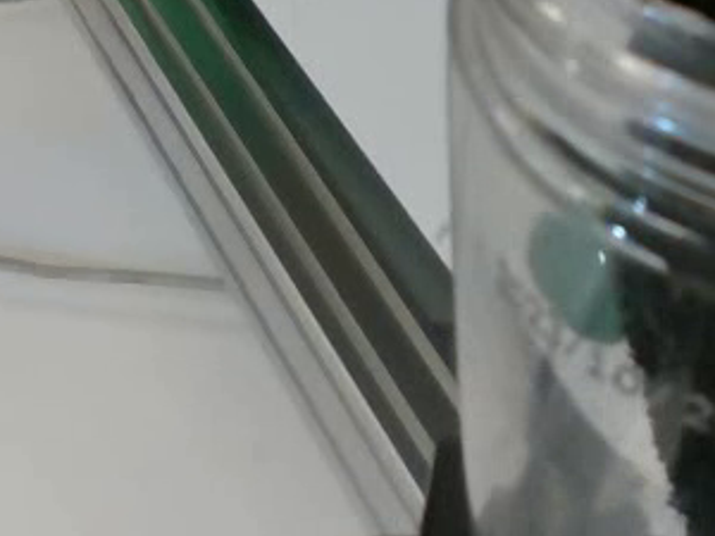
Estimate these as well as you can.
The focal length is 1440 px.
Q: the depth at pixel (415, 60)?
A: The depth is 53.8 cm.
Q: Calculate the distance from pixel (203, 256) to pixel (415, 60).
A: roughly 28.0 cm
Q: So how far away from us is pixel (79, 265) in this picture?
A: About 77.1 cm from the camera.
